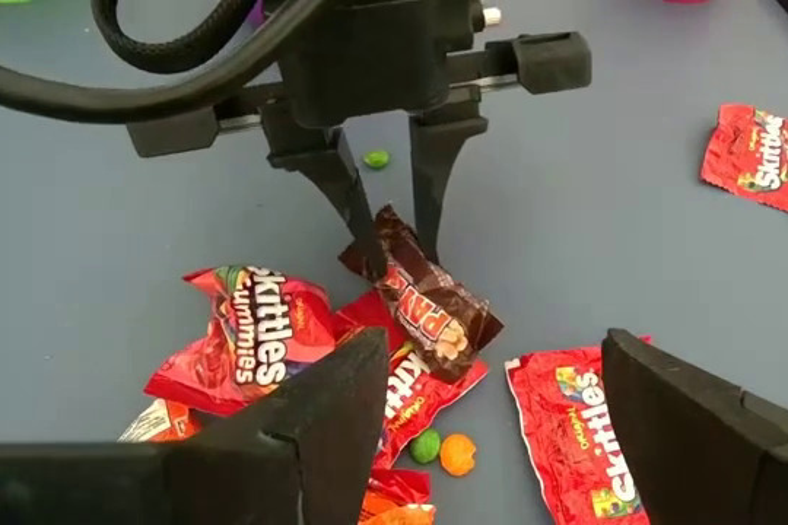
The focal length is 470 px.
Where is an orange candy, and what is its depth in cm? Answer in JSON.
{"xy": [457, 451], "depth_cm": 20.1}
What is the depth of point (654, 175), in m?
0.304
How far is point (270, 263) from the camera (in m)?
0.252
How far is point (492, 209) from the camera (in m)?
0.281
